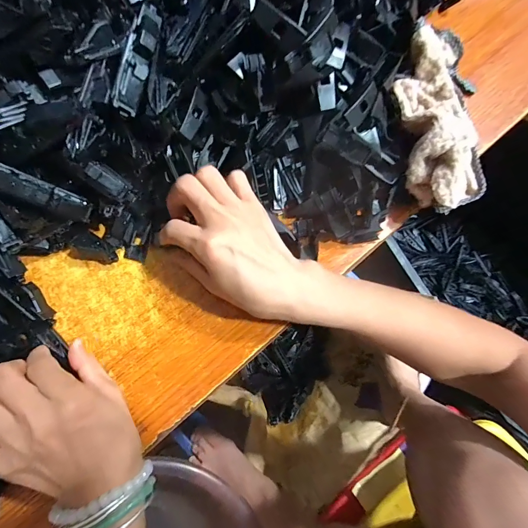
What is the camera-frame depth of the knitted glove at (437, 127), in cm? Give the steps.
Opposite edges: (419, 25), (450, 211)
True span across the line of sight ~ 16.3 cm
Span in pixels = sqrt((450 - 419)**2 + (211 - 25)**2) = 189 px
Focal length ~ 320 px
Depth = focal length * true span / span in pixels = 320 * 16.3 / 189 = 27.6 cm
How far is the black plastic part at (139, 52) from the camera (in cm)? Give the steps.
Opposite edges: (152, 4), (121, 112)
True span across the line of sight ~ 7.8 cm
Span in pixels = sqrt((152 - 121)**2 + (112 - 4)**2) = 112 px
Depth = focal length * true span / span in pixels = 320 * 7.8 / 112 = 22.3 cm
